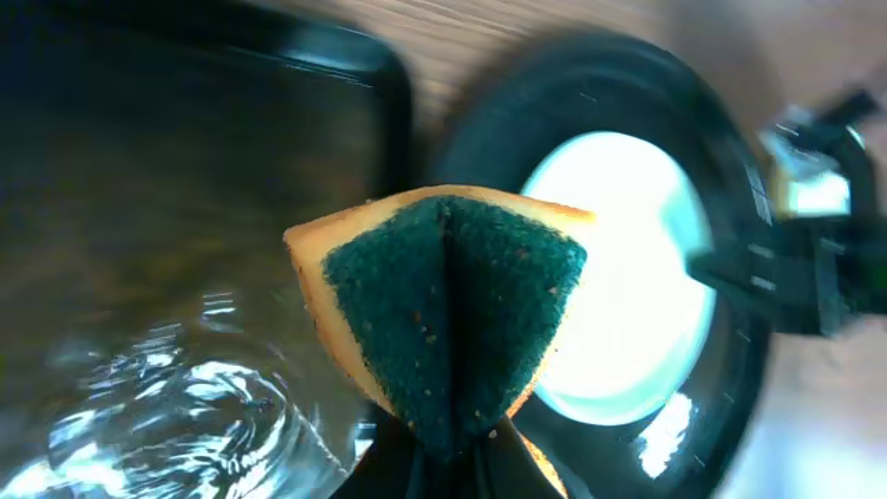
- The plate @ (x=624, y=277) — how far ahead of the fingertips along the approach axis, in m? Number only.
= 0.211
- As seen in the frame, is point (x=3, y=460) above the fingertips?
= no
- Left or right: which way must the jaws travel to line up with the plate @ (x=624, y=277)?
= right
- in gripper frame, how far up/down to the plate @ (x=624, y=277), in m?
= down 0.088
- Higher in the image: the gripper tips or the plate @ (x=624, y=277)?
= the plate @ (x=624, y=277)
